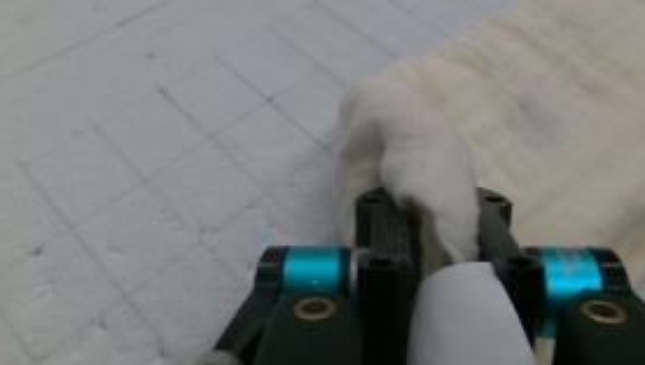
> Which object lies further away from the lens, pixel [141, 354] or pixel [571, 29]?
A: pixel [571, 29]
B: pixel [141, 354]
A: pixel [571, 29]
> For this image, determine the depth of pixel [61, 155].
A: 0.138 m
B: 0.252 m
A: 0.138 m
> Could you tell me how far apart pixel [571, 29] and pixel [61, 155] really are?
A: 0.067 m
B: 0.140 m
B: 0.140 m
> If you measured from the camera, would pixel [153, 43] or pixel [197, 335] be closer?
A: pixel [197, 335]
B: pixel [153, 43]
A: pixel [197, 335]
